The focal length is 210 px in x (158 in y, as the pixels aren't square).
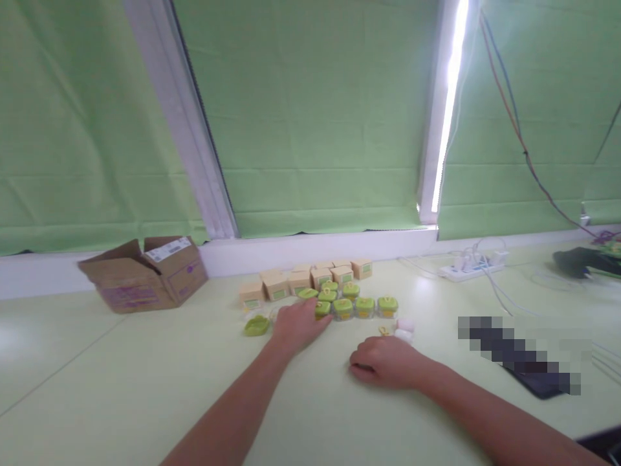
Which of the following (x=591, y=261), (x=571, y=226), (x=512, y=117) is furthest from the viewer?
(x=571, y=226)

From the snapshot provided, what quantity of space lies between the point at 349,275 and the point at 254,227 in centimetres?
41.8

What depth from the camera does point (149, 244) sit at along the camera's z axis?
73.3 cm

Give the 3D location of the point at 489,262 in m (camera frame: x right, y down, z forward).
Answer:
(0.570, 0.124, 0.576)

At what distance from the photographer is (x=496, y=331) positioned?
0.332 m

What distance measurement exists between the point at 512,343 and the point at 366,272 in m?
0.387

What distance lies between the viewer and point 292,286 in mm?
590

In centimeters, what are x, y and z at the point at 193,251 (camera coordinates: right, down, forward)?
(-34.9, 7.5, 73.1)

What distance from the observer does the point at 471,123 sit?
0.598m

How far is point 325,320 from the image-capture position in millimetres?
430

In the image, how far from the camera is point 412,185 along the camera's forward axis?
0.772m

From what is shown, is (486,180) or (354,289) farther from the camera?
(486,180)

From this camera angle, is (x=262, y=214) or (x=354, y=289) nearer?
(x=354, y=289)

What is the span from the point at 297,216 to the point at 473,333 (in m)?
0.663

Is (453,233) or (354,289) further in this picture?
(453,233)

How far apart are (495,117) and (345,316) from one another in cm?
91.9

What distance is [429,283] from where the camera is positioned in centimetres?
57.0

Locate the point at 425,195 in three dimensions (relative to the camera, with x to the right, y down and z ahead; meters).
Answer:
(0.456, -0.197, 0.769)

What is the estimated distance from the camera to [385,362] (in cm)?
27.8

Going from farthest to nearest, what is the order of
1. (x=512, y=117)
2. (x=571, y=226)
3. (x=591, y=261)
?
(x=571, y=226), (x=512, y=117), (x=591, y=261)

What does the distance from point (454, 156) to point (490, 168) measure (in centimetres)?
16.4

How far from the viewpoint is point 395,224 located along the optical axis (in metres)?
0.794

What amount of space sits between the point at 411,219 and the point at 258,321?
68.7 centimetres
